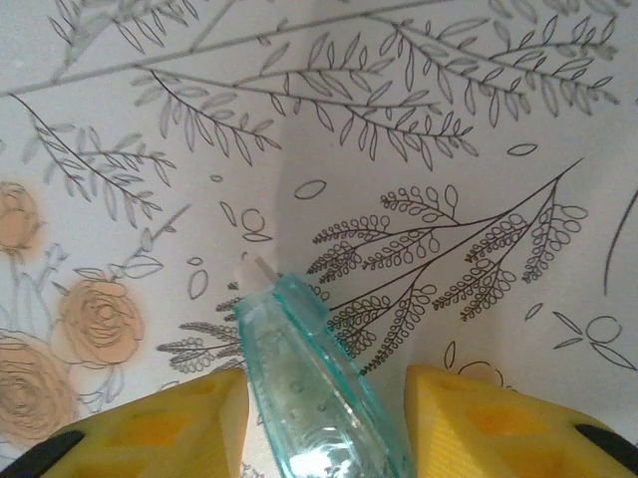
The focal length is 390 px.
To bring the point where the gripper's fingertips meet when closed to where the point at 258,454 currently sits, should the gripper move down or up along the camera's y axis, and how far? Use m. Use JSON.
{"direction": "down", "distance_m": 0.025}

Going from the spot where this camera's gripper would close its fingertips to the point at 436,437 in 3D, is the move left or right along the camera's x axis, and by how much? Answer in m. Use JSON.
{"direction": "right", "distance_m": 0.020}

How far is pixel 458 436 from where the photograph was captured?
6.1cm

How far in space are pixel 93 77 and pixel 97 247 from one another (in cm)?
4.5

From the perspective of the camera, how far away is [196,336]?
106mm

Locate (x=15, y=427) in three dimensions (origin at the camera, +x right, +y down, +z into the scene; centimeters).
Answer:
(-9.9, 6.1, 12.5)

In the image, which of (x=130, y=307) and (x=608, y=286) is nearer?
(x=608, y=286)

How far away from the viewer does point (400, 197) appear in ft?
0.293

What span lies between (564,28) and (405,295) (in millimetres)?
65

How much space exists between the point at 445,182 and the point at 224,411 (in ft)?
0.216

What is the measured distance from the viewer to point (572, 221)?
83 millimetres

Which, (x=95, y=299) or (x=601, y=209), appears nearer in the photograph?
(x=601, y=209)

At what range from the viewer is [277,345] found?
0.099 meters

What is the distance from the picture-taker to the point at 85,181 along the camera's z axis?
10.5 centimetres

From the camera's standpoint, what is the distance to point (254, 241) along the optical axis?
0.098 metres

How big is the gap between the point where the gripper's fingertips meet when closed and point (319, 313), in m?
0.018

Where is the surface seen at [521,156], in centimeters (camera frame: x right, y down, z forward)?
(4.3, -1.8, 8.3)

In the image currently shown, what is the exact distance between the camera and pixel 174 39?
9.3cm

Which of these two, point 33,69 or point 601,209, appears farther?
point 33,69

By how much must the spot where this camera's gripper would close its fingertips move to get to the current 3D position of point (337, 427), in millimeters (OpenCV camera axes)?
(3, 12, 5)

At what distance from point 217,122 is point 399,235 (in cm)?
5.2

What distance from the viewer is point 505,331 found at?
0.295ft

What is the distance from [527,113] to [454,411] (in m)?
0.062

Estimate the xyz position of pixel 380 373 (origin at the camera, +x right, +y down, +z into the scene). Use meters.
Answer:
(0.015, 0.034, 0.098)

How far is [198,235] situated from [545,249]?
0.083 meters
